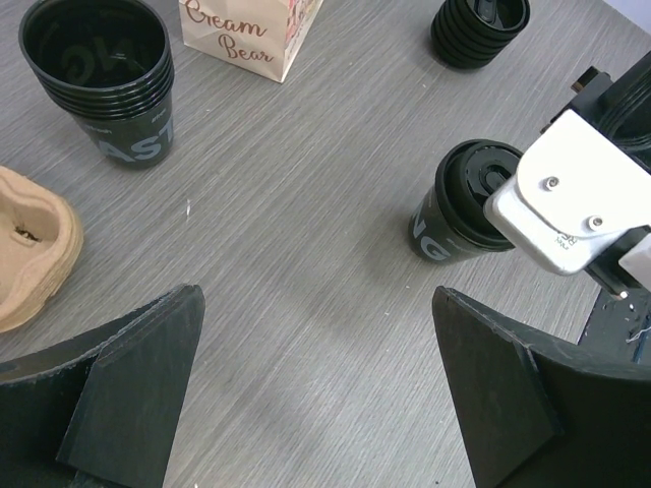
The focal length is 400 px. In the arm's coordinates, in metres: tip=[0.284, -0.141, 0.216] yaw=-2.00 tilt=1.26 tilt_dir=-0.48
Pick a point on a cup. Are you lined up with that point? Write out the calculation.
Cup: pixel (451, 231)
Going straight down, the gripper lands at: (278, 356)
Offset right in the image ≈ 0.125 m
Offset up in the image ≈ 0.088 m
Image right, in the arm's axes = (cos(yaw), sin(yaw)) = (cos(-2.00), sin(-2.00)) = (-0.416, -0.909)
Image up, in the arm's axes = (-sin(yaw), cos(yaw)) = (0.909, -0.416)
Move = offset right * image right + offset up * image up = 0.125 * (-0.416, -0.909) + 0.088 * (0.909, -0.416) = (0.028, -0.150) m
Goal = tip + move = (0.284, -0.141) + (0.028, -0.150) = (0.312, -0.291) m
Length of the move = sqrt(0.028^2 + (-0.150)^2) = 0.153 m
Lined up (within 0.02 m)? 0.153 >= 0.02, so no
